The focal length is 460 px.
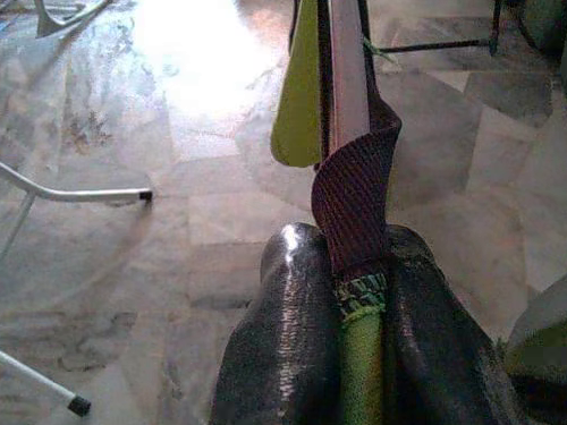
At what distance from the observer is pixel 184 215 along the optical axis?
1.085m

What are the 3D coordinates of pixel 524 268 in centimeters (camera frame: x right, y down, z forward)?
(50.4, 11.6, 92.5)

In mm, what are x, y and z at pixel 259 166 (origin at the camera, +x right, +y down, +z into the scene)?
(-61, -118, 1172)

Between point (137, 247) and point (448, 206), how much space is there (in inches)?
28.05

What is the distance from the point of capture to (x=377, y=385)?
0.205ft

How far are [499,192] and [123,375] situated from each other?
0.906 metres

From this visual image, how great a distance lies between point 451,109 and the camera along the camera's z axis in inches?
49.23

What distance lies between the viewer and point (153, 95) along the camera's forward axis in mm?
1383

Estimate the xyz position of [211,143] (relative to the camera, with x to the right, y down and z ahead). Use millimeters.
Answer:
(-191, -184, 1238)

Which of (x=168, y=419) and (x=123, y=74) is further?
(x=123, y=74)

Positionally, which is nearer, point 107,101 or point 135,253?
point 135,253

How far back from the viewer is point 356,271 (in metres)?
0.070

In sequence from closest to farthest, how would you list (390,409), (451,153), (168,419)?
(390,409) < (168,419) < (451,153)

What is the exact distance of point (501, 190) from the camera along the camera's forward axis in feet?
3.464

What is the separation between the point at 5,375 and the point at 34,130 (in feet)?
2.332

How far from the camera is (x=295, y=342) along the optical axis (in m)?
0.060

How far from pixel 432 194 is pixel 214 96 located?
0.692 metres

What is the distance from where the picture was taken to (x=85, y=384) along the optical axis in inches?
34.22

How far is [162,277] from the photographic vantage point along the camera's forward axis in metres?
0.988

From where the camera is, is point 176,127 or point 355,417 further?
point 176,127

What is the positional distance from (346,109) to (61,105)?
1.492m

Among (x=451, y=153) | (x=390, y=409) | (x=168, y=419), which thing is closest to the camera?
(x=390, y=409)
